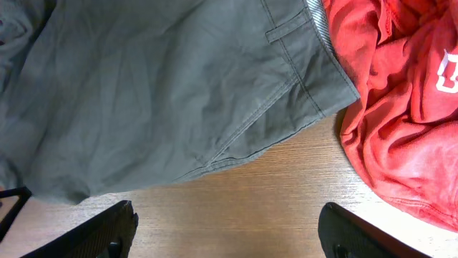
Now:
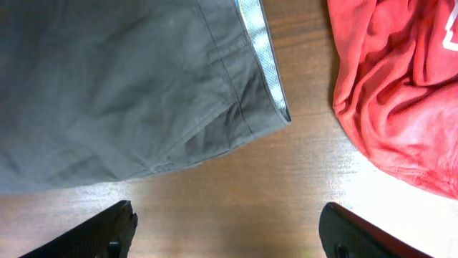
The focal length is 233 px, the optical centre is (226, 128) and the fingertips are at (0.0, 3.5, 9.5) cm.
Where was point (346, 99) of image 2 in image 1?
[353, 130]
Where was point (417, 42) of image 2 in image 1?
[413, 84]
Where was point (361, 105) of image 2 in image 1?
[365, 138]
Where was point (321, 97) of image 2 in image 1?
[326, 130]
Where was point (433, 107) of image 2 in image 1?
[431, 143]
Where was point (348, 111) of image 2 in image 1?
[354, 142]
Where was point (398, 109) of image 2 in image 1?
[398, 144]
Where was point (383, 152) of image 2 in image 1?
[387, 183]
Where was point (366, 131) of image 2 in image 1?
[369, 163]
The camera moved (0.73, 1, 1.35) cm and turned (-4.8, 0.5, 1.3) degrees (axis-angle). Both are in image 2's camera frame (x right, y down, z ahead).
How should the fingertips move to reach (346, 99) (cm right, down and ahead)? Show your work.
In image 1: (353, 130)
Lens distortion: small
With the camera's turn undone = (353, 130) rotated by (4.8, -0.5, -1.3) degrees = (351, 108)
Disparity in y = 108 - 99 = 9 px, too small to triangulate
Depth ≈ 22.6 cm
Right of the camera = (x - centre x) × depth / focal length = (346 - 226) × 22.6 / 233 = 11.6 cm
Down from the camera = (y - centre y) × depth / focal length = (99 - 128) × 22.6 / 233 = -2.8 cm
Offset = (right, down, depth) - fingertips = (11.6, -2.8, 22.6) - (0.0, 3.5, 9.5) = (11.6, -6.3, 13.1) cm
Between the fingers? no
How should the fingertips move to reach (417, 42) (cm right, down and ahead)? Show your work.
In image 1: (413, 84)
Lens distortion: small
With the camera's turn undone = (413, 84) rotated by (4.8, -0.5, -1.3) degrees = (412, 59)
Disparity in y = 59 - 42 = 17 px
Pixels from centre = 59 - 128 = -69 px
Depth = (focal length × move down - pixels from centre × move ahead) / disparity = (233 × 1 - (-69) × 1.35) / 17 = (233 - (-93.15)) / 17 = 326.15 / 17 = 19.2 cm
Right of the camera ≈ 15.9 cm
Down from the camera ≈ -7.1 cm
Offset = (right, down, depth) - fingertips = (15.9, -7.1, 19.2) - (0.0, 3.5, 9.5) = (15.9, -10.6, 9.7) cm
Between the fingers? no
